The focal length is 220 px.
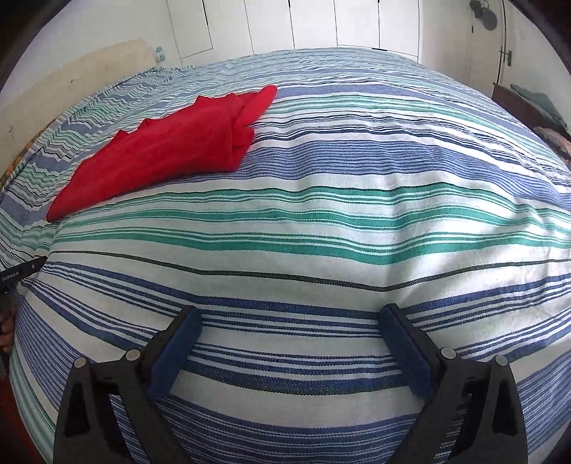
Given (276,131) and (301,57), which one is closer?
(276,131)

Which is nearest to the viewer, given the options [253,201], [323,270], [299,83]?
[323,270]

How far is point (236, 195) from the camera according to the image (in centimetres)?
13.5

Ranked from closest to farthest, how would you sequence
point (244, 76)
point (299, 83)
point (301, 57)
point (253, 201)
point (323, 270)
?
point (323, 270) < point (253, 201) < point (299, 83) < point (244, 76) < point (301, 57)

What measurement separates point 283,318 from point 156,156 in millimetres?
177

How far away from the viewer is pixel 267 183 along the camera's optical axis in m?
0.140

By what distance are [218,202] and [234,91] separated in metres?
0.349

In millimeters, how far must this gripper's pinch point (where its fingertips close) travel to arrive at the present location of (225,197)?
79

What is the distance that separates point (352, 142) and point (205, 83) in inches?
24.58

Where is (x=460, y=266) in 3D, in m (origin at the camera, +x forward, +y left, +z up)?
(0.083, -0.085, -0.011)

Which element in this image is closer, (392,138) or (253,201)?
(253,201)

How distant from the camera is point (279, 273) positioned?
98 millimetres

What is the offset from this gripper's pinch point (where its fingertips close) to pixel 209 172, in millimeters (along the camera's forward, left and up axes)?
(31, 64, 93)

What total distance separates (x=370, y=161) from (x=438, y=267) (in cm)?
9.2

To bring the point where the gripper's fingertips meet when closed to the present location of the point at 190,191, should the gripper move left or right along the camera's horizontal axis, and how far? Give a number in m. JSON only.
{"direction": "left", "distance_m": 0.073}

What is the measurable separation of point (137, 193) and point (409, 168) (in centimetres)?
22.2

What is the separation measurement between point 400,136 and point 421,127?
44mm

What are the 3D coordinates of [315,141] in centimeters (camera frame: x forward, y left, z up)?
(17.2, -2.3, 8.8)

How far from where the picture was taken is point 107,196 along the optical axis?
16.8cm

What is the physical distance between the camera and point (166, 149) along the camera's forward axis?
0.528 feet

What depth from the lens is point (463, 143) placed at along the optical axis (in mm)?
154

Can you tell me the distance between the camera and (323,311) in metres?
0.087

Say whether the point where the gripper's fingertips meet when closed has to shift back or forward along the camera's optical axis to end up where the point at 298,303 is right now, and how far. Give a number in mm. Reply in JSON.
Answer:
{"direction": "back", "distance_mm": 40}

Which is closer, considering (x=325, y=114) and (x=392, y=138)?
(x=392, y=138)

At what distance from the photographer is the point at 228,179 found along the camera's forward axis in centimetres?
14.9

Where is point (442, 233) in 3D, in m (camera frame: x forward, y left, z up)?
(0.097, -0.083, 0.006)

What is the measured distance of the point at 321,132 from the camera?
18.1cm
